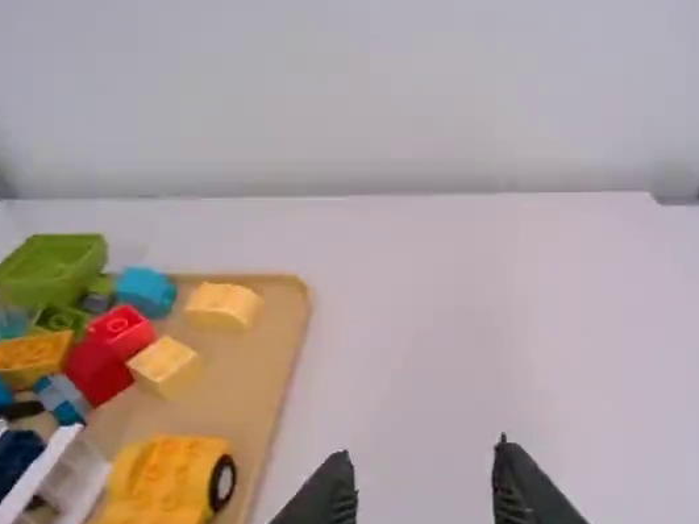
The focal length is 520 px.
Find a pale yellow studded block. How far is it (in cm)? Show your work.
Position in the image: (217, 304)
Edge pixels: (188, 301), (257, 310)
Span in pixels = sqrt((257 - 188)**2 + (310 - 301)**2) = 70 px
True span ~ 5.1 cm
Distance from the camera = focal length * true span / span in pixels = 520 * 5.1 / 70 = 37.9 cm
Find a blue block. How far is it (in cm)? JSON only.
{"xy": [141, 287], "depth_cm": 39.6}
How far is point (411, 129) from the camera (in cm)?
53.7
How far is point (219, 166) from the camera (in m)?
0.568
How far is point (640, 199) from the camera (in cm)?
53.2
